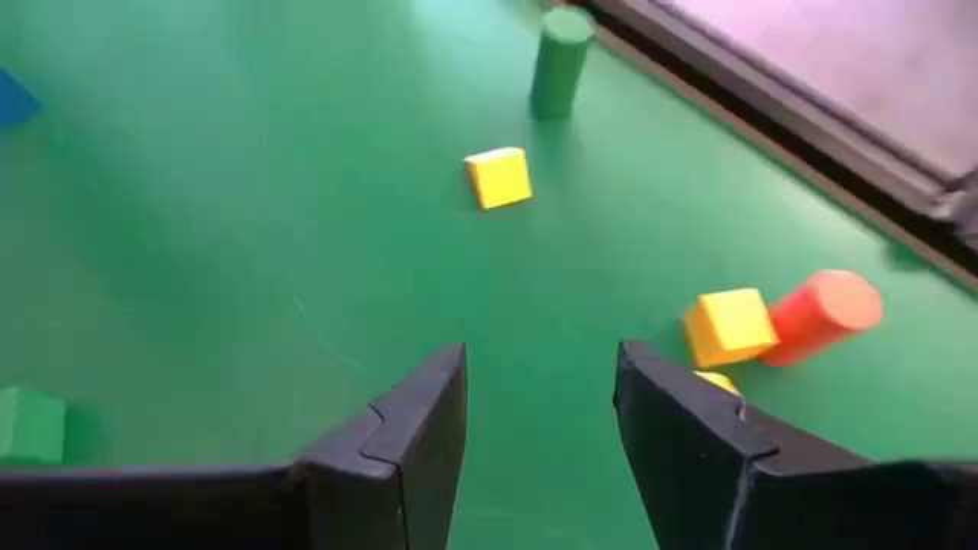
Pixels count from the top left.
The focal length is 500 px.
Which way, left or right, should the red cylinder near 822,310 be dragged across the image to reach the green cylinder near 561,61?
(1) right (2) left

2

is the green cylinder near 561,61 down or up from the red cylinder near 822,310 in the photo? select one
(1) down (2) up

2

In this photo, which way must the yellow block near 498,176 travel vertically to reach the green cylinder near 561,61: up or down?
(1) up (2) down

1

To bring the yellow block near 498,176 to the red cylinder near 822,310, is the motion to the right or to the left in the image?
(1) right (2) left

1

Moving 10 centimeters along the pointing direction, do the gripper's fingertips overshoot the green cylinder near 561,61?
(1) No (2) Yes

1

